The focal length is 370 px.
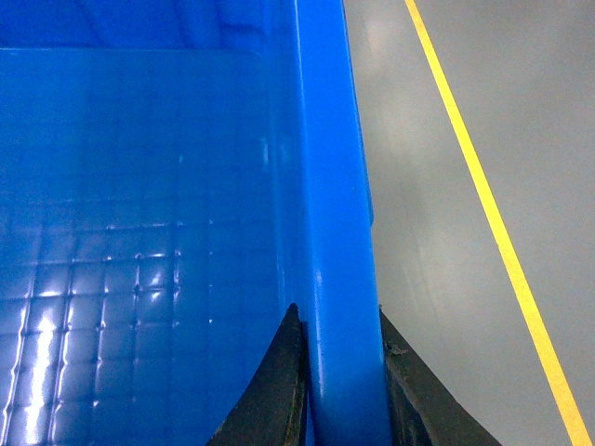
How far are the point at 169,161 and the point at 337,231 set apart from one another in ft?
0.679

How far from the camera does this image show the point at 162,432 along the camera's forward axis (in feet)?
0.710

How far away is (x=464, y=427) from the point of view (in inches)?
2.50

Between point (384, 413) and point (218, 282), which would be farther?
point (218, 282)

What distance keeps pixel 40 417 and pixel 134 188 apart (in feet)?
0.473

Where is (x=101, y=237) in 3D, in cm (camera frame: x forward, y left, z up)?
(24.2, 13.1, -0.5)

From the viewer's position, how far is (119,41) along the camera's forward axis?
27.9 cm

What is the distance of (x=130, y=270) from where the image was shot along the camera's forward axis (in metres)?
0.236

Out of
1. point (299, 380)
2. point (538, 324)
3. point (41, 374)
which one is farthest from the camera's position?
point (538, 324)

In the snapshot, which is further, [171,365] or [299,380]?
[171,365]

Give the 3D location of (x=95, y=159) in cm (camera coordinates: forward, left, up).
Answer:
(25.7, 14.5, 4.9)

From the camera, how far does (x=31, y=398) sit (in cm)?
20.9

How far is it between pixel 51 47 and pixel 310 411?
32.3 centimetres

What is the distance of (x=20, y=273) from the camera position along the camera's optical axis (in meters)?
0.229

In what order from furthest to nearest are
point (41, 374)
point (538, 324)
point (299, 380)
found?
point (538, 324)
point (41, 374)
point (299, 380)

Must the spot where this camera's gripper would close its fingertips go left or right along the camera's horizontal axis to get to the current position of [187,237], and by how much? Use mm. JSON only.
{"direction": "left", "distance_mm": 85}

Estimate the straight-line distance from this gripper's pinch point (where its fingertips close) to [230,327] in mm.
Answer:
146

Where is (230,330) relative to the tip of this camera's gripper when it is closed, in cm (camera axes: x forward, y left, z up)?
(13.1, 5.5, -4.0)

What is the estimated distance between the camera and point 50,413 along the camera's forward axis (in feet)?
0.685

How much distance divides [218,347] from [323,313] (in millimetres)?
175

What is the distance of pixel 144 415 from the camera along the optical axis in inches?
8.39

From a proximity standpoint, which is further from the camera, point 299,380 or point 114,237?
point 114,237

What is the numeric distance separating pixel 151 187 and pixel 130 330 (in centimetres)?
9.4

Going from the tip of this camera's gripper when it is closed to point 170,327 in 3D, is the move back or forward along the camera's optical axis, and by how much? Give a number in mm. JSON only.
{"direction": "forward", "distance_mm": 123}

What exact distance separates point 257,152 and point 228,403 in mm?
169

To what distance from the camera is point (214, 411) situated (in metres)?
0.230

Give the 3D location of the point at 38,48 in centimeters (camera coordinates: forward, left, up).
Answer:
(27.3, 19.5, 13.4)
